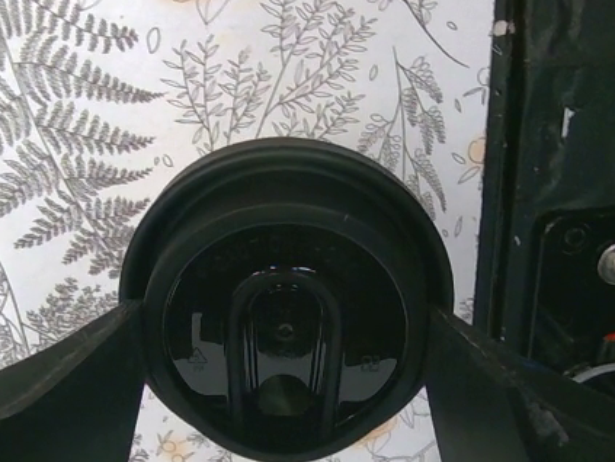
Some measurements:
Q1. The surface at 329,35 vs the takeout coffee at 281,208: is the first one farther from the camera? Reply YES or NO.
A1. YES

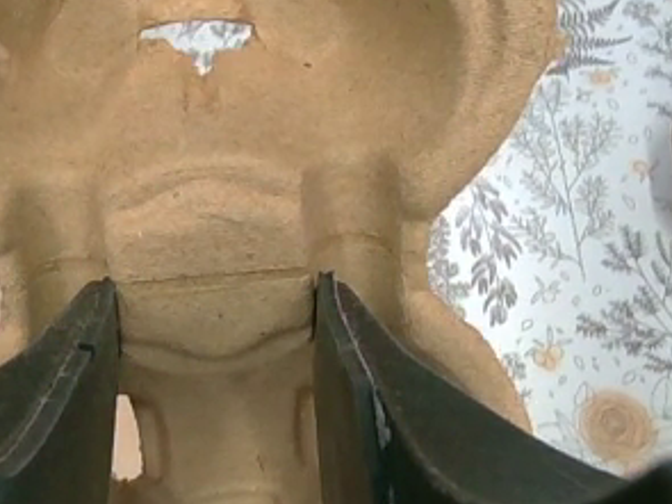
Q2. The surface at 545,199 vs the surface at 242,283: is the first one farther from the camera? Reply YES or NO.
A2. YES

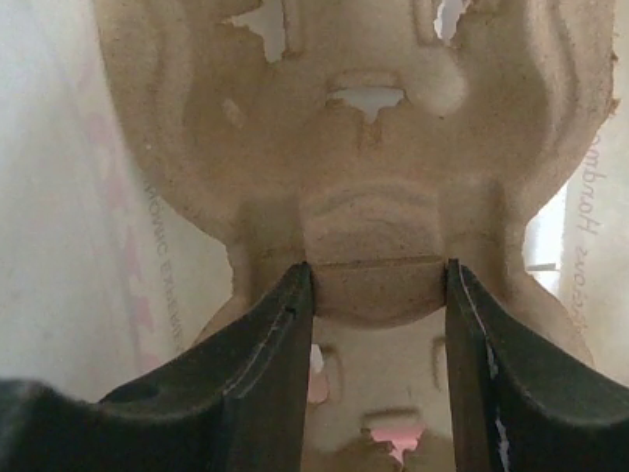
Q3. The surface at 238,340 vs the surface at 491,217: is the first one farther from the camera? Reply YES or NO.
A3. NO

